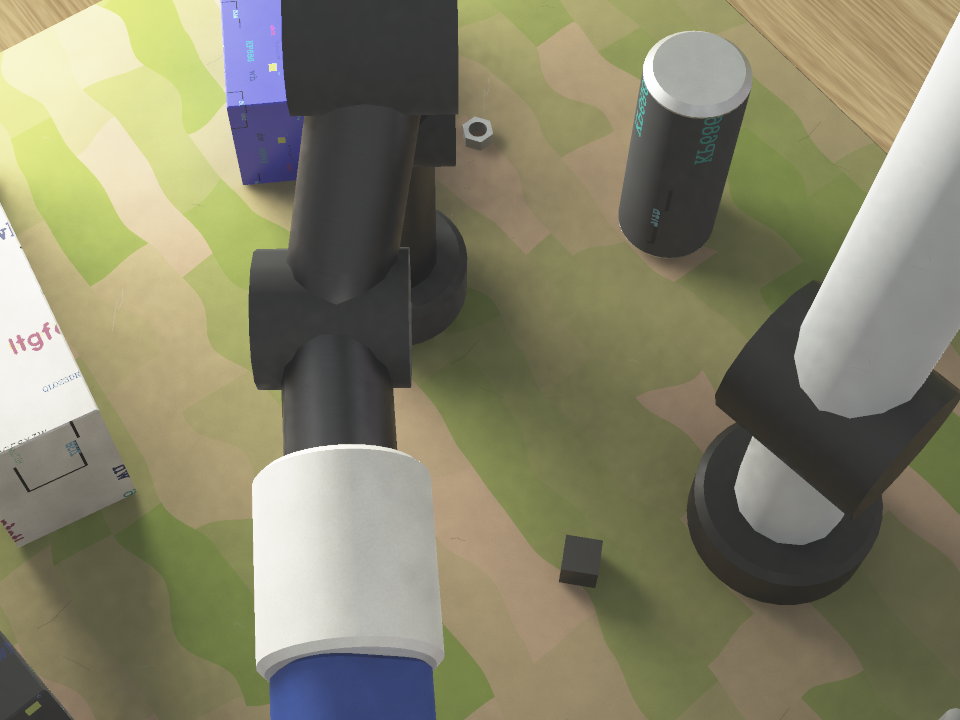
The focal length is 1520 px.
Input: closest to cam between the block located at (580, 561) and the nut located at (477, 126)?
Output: The block.
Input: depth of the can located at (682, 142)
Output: 74.2 centimetres.
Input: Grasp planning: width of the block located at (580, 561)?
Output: 1.8 centimetres.
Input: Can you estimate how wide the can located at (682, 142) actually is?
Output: 5.1 centimetres.
